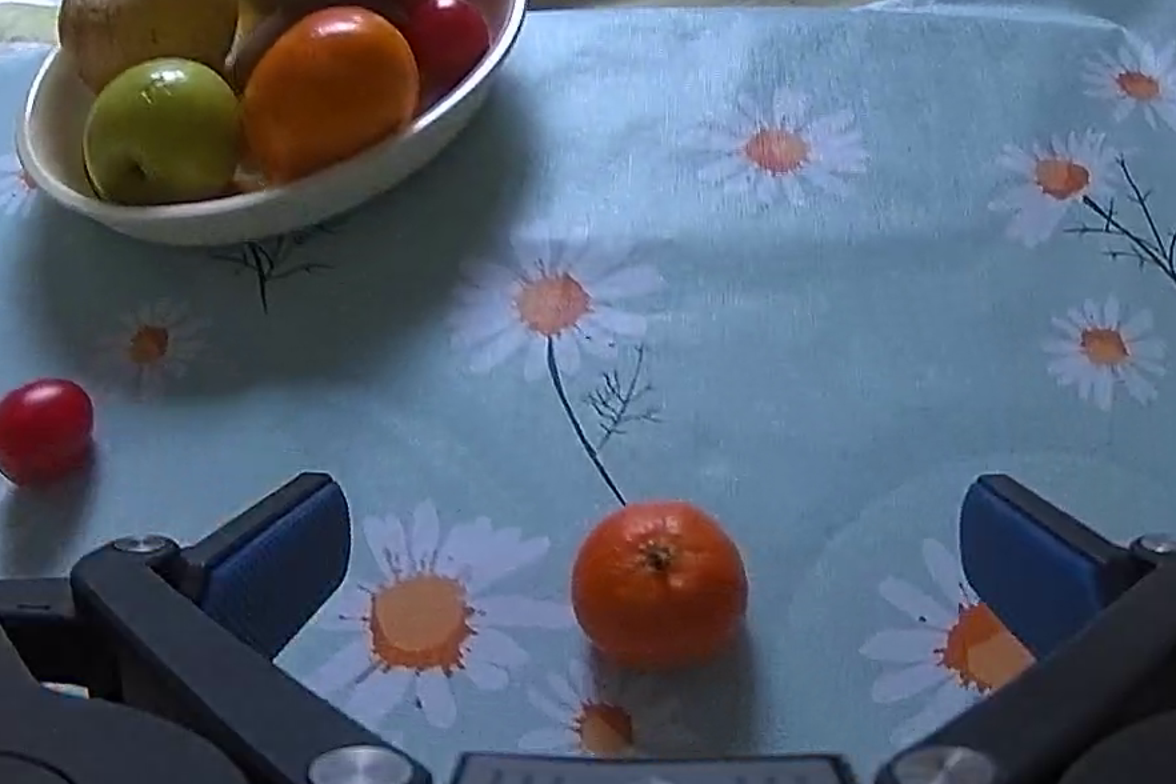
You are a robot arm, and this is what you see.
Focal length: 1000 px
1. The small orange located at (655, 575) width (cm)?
3.7cm
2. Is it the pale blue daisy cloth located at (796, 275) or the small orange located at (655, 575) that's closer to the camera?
the small orange
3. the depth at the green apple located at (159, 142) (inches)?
11.2in
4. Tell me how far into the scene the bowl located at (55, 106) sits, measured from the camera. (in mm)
335mm
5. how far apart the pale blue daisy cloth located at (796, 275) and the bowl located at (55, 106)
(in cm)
28.5cm
